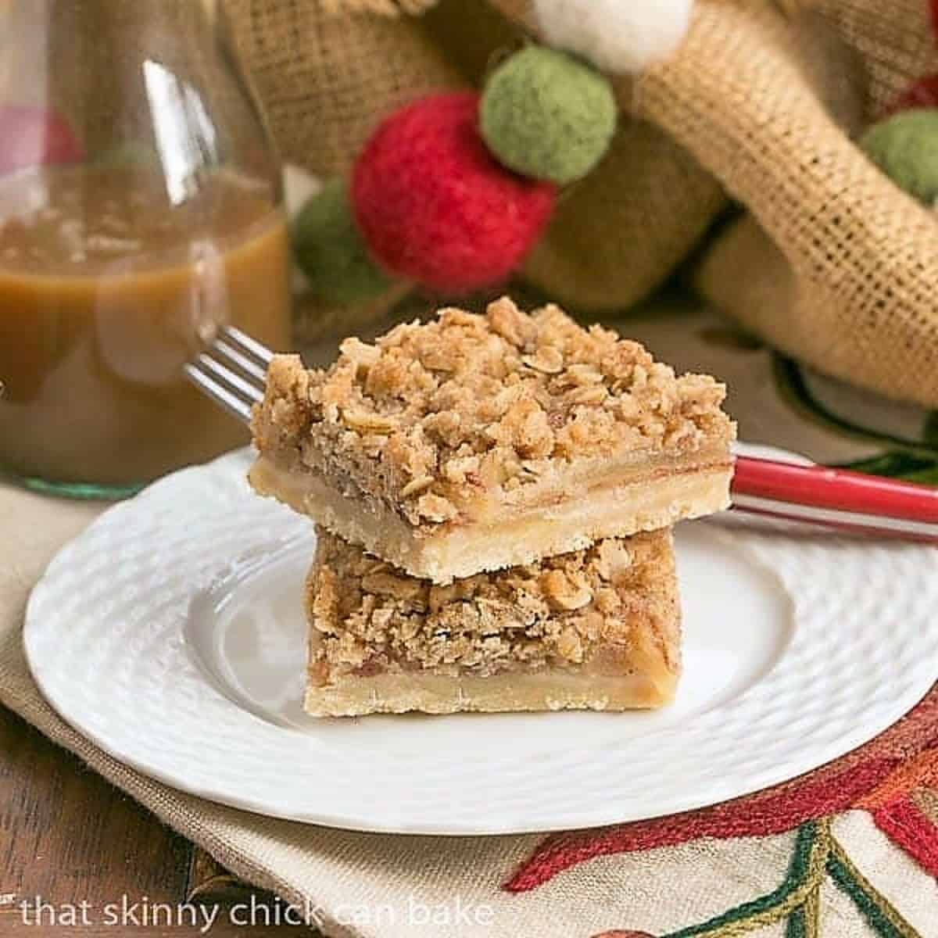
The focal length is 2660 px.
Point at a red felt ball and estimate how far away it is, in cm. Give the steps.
Pixel: (444, 198)
Edge pixels: (378, 127), (511, 270)
Size in pixels = sqrt((511 - 378)**2 + (270 - 127)**2) = 195 px
Real size ~ 4.1 cm
Depth = focal length * real size / size in pixels = 2660 * 4.1 / 195 = 55.9 cm
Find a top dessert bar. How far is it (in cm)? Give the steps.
Pixel: (491, 441)
Edge pixels: (254, 441), (731, 437)
Size in pixels = sqrt((731 - 254)**2 + (441 - 437)**2) = 477 px
Real size ~ 8.5 cm
Depth = focal length * real size / size in pixels = 2660 * 8.5 / 477 = 47.4 cm
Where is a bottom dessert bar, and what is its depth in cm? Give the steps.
Pixel: (494, 632)
Edge pixels: (311, 641), (677, 624)
Size in pixels = sqrt((677 - 311)**2 + (641 - 624)**2) = 366 px
Real size ~ 6.4 cm
Depth = focal length * real size / size in pixels = 2660 * 6.4 / 366 = 46.5 cm
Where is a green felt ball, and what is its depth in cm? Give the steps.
Pixel: (548, 114)
Edge pixels: (489, 76), (604, 153)
Size in pixels = sqrt((604 - 489)**2 + (153 - 76)**2) = 138 px
Real size ~ 2.8 cm
Depth = focal length * real size / size in pixels = 2660 * 2.8 / 138 = 54.0 cm
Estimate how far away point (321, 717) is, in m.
0.467
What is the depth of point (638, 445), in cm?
47.2
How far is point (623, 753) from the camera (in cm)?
45.0
